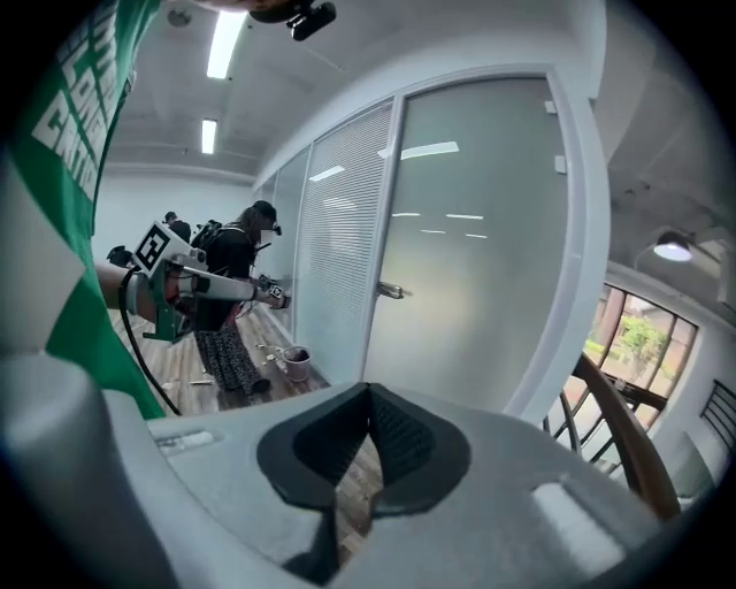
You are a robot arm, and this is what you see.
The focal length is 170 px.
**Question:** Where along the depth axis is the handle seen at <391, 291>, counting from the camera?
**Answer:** 0.955 m

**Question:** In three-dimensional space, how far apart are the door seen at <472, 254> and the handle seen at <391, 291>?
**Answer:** 0.453 m

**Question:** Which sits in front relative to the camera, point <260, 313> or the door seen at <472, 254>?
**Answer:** the door seen at <472, 254>

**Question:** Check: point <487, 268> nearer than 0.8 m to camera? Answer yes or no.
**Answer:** yes

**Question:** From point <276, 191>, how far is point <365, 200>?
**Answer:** 1.836 m

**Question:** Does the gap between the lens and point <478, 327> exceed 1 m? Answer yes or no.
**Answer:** no

